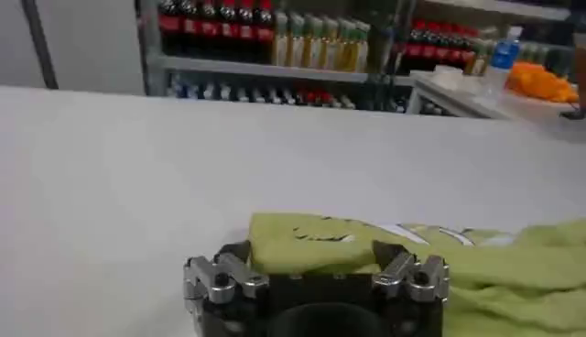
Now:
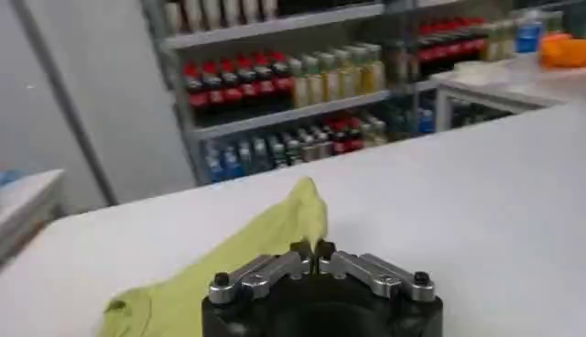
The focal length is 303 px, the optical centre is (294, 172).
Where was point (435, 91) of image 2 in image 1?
[410, 89]
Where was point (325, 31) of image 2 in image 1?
out of view
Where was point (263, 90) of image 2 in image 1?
[241, 35]
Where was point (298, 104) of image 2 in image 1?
[275, 62]
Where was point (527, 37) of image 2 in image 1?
[504, 52]
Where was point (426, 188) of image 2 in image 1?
[347, 150]
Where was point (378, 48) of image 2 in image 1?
[368, 28]
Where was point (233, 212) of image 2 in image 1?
[146, 124]
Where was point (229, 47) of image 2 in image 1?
out of view
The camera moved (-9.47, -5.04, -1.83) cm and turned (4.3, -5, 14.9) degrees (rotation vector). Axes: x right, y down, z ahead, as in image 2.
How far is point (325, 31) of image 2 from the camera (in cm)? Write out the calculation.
Same point in image 1: out of view, so can't triangulate
Estimated depth ≈ 152.8 cm
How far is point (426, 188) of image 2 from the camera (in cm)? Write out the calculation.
Same point in image 1: (347, 150)
Lens distortion: small
Corrected for the turn = (347, 150) rotated by (-4.3, 5, -14.9) degrees = (370, 156)
Shift in x = 370 - 426 = -56 px
Pixels from centre = 370 - 294 = 76 px
Depth = (focal length × move right - pixels from centre × move ahead) / shift = (303 × (-9.47) - 76 × (-1.83)) / (-56) = (-2869.41 - (-139.08)) / (-56) = -2730.33 / (-56) = 48.8 cm
